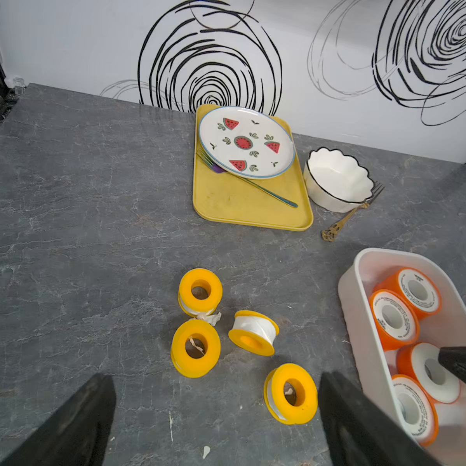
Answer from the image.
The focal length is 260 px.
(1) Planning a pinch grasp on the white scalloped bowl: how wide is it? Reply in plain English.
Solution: The white scalloped bowl is roughly 13.4 cm across.
